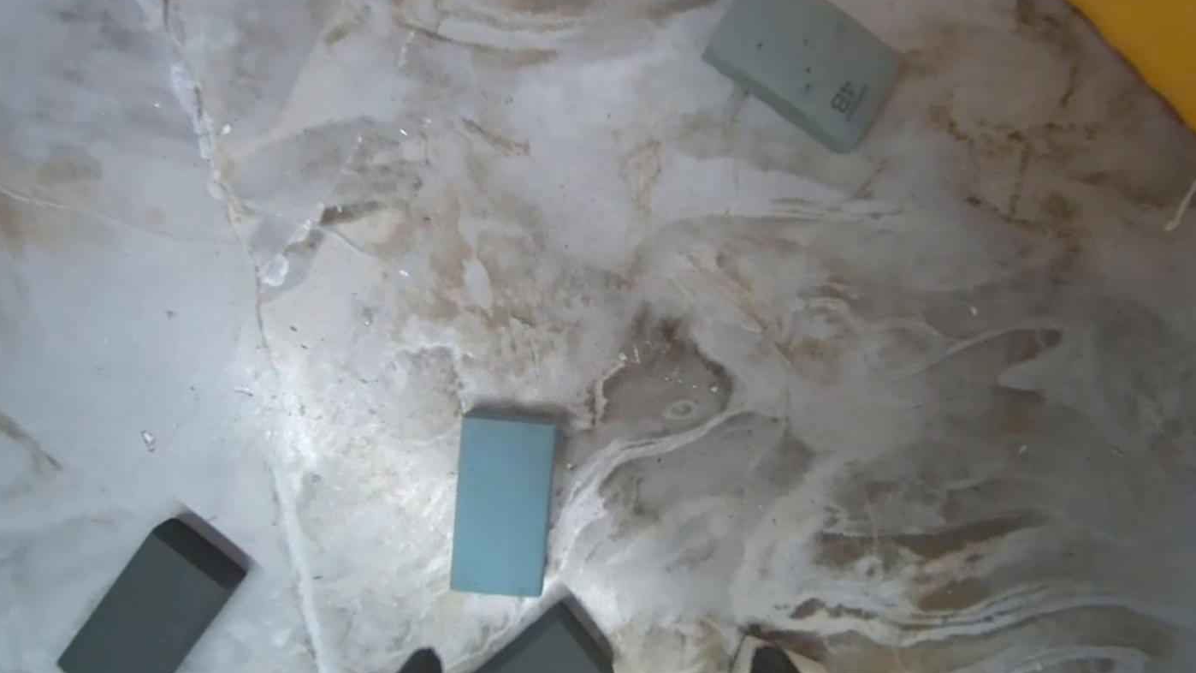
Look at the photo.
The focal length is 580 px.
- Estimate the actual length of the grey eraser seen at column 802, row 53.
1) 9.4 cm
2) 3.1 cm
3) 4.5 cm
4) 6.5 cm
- 3)
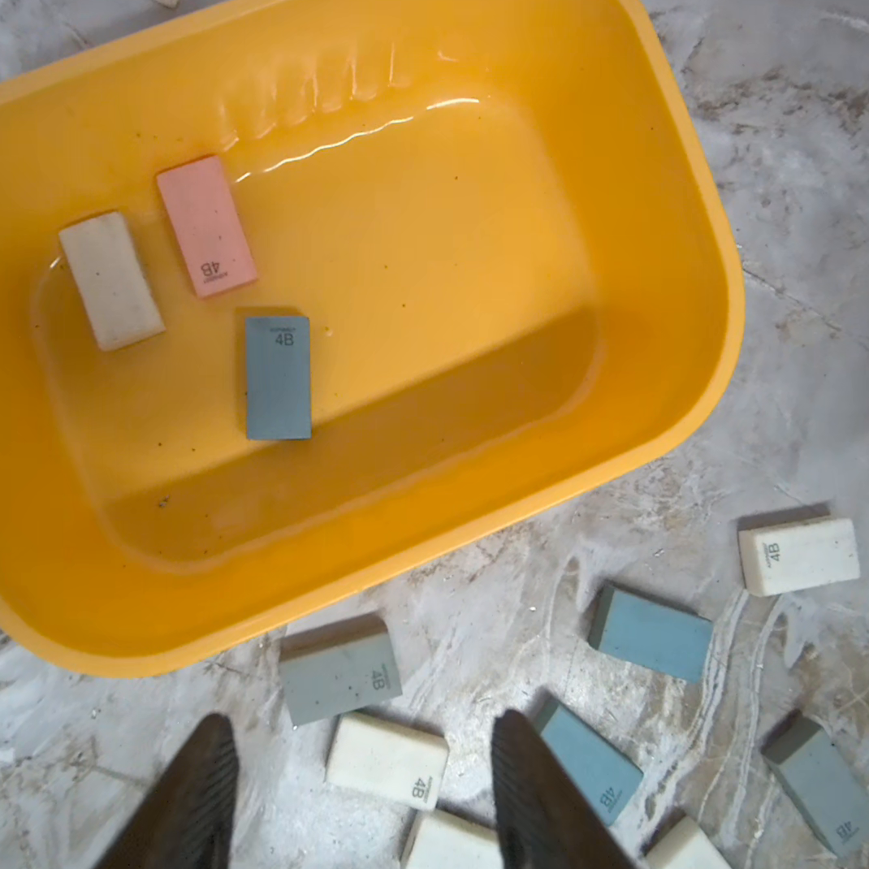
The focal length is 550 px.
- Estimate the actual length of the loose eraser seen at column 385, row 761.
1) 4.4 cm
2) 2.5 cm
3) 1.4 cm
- 1)
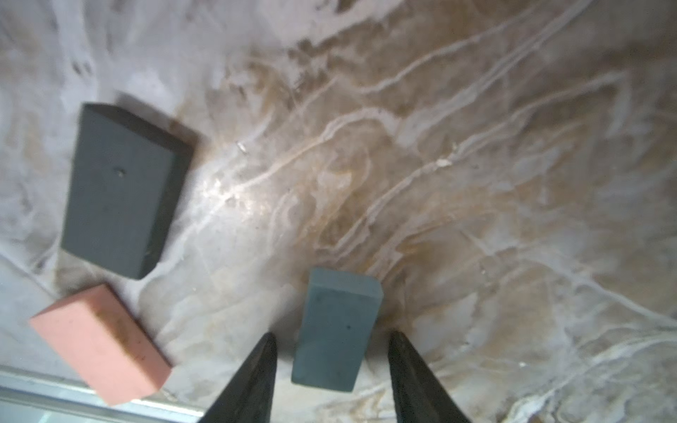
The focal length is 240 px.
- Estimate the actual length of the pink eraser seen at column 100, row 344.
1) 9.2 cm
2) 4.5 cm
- 2)
